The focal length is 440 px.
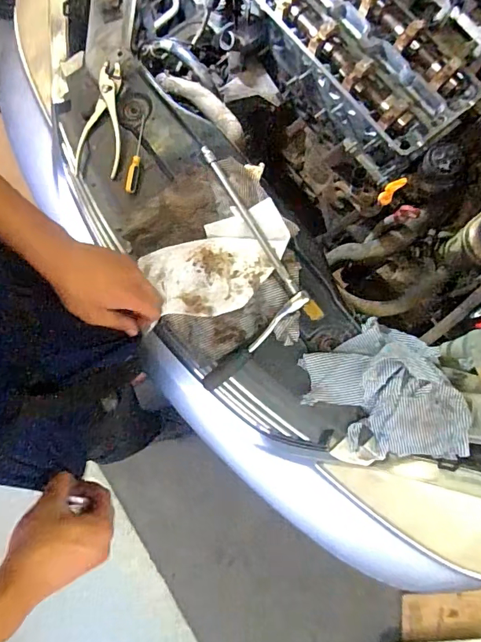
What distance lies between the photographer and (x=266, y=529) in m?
1.530

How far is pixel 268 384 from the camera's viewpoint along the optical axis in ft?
2.230

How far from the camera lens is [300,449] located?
0.719 m

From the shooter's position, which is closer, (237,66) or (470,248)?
(470,248)

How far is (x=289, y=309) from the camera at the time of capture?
2.079 feet

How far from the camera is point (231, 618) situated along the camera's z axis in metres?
1.411

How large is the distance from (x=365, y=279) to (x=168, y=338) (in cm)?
46.6

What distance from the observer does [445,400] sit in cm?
60.9

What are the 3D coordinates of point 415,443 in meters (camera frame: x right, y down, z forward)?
(0.236, 0.160, 0.627)

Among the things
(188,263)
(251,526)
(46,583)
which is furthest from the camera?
(251,526)

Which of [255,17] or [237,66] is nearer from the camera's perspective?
[255,17]

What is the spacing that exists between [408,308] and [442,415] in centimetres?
17.4

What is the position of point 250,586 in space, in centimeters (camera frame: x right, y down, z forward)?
(2.6, 80.9, 146.1)

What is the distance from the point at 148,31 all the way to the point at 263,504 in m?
1.436

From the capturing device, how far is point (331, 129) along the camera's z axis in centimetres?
91.5

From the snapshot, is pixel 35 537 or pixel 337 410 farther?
pixel 337 410

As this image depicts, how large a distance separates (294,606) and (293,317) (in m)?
1.175

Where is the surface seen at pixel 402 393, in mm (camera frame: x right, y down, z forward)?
(217, 91, 616)

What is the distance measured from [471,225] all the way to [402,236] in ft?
0.533

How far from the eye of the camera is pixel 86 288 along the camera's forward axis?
48.9 cm

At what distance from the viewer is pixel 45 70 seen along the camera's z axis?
0.787m

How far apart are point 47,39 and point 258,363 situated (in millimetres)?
706

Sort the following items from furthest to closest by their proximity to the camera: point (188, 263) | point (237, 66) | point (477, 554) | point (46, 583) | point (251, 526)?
point (251, 526) > point (237, 66) > point (477, 554) > point (188, 263) > point (46, 583)
